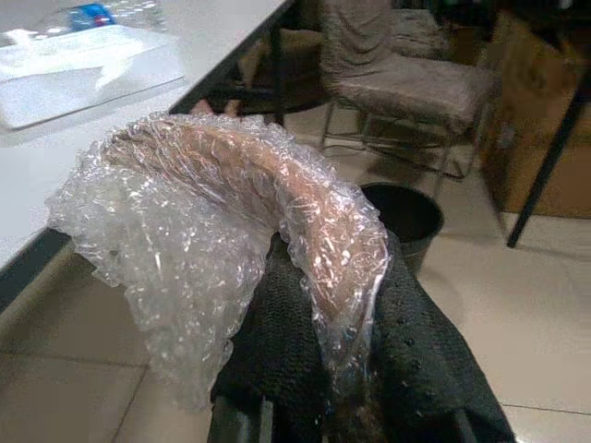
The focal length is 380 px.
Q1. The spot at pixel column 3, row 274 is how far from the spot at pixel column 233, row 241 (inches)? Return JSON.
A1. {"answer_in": 5.6}

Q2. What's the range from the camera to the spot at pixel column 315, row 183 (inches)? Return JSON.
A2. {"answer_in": 3.3}

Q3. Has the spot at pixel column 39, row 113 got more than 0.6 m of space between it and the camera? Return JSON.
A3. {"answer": false}

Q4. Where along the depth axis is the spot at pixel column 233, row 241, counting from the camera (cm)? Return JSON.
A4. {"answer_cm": 10.8}

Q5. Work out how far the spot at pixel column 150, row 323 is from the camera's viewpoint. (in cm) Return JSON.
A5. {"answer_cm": 11.1}

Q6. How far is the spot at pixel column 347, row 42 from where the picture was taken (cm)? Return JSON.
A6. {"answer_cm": 120.5}

